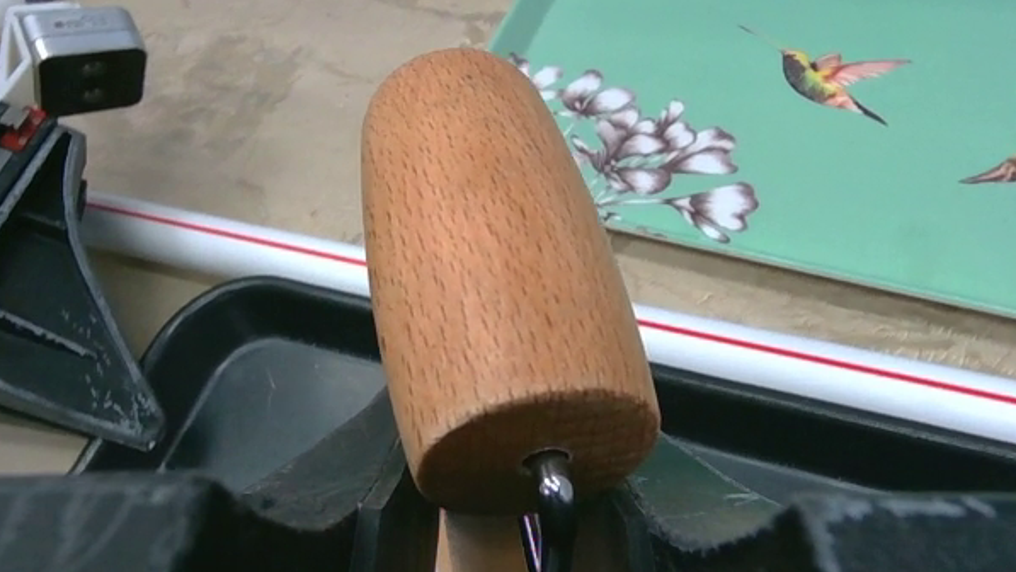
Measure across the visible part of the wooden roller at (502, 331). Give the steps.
True span ≈ 2.9 cm
Endpoints: (385, 366), (627, 295)
Span in the image = √((627 − 385)² + (366 − 295)²) = 252 px
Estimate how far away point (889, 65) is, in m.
0.320
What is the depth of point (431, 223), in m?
0.086
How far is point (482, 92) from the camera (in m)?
0.098
